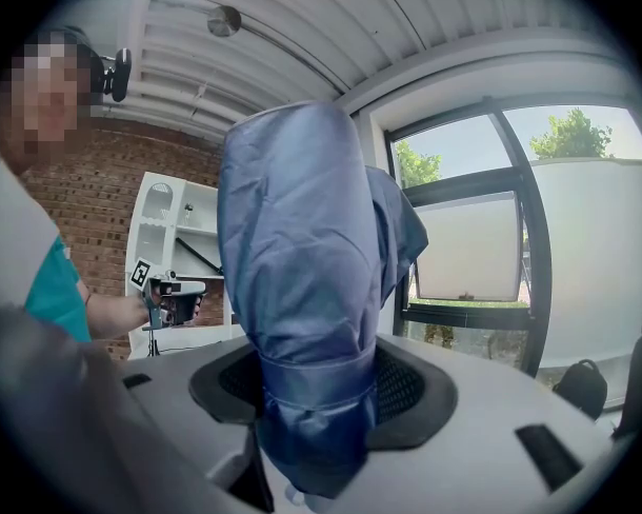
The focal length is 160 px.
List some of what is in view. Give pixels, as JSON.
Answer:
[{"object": "umbrella", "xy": [306, 273]}]

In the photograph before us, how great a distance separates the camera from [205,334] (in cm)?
107.1

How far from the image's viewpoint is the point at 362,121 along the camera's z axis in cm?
107.8

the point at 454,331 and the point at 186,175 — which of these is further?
the point at 186,175

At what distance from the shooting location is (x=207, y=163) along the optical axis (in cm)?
120.7

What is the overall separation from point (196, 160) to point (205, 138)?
0.287 metres

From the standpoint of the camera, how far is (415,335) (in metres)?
1.028

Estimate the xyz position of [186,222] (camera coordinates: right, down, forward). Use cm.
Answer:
(-97.0, -24.5, 93.8)

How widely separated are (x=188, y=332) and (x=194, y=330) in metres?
0.051

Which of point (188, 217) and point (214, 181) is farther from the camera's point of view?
point (214, 181)

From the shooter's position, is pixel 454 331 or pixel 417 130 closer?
pixel 454 331

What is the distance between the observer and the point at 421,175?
107.3 cm

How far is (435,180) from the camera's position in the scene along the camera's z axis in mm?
996

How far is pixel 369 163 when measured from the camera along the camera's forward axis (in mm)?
1019

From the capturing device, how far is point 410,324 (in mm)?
1059

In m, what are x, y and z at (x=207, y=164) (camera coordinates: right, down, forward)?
(-1.083, -0.880, 1.206)

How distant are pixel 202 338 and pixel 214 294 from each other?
15.40 inches

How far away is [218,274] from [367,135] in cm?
165.2
